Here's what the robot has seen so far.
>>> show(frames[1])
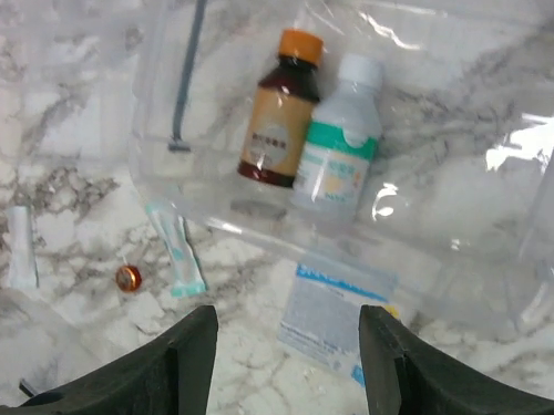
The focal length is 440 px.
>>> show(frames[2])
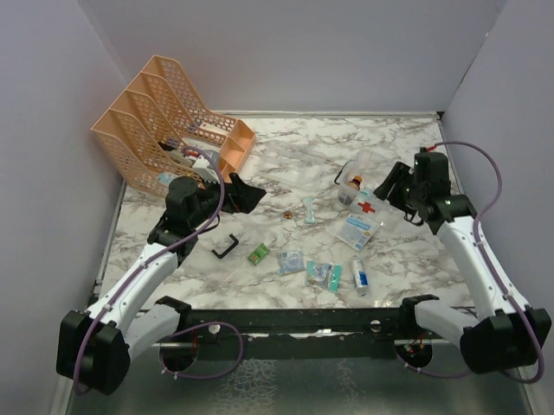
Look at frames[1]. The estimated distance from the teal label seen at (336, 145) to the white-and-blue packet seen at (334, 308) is 11.4 centimetres.
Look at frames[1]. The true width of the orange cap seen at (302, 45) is 1.6 centimetres.
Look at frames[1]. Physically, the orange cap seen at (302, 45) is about 2.6 centimetres in length.
